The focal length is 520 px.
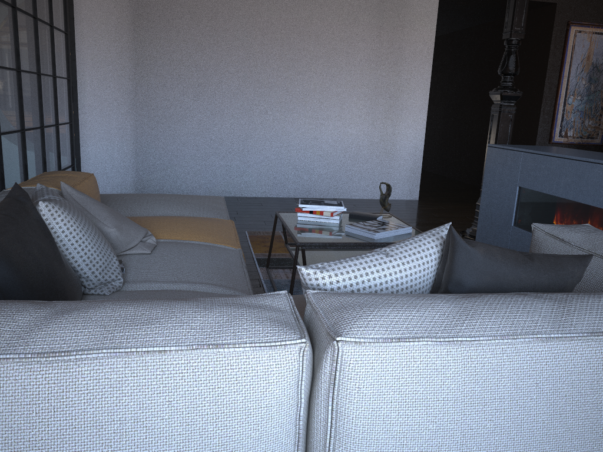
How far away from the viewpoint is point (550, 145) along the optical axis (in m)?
6.67

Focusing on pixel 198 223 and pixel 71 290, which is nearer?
pixel 71 290

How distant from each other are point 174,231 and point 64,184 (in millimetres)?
564

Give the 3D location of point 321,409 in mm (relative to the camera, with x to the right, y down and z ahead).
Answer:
(39, 348, 1006)

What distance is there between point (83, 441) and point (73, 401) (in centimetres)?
7

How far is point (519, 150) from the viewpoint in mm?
3822

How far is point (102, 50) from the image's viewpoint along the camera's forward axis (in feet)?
17.9

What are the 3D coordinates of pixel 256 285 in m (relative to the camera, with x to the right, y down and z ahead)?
(-0.27, 0.34, 3.12)

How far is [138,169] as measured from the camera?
5.81 m

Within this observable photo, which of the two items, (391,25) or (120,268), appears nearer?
(120,268)

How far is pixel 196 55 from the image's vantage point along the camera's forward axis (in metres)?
5.65

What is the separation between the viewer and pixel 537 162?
3589mm

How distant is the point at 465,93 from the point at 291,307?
320 inches

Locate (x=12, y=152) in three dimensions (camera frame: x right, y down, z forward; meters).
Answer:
(-1.77, -0.47, 3.20)

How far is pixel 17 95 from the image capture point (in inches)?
129

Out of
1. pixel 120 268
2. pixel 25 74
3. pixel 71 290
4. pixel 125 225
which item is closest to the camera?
pixel 71 290

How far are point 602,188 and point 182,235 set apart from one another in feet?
7.80

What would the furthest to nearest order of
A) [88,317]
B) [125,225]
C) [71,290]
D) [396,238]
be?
[396,238]
[125,225]
[71,290]
[88,317]

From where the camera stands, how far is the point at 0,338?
35.2 inches

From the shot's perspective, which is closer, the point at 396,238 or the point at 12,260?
the point at 12,260

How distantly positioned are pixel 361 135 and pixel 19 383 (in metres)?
5.62

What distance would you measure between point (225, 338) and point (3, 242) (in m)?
0.79

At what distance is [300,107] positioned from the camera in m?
5.98
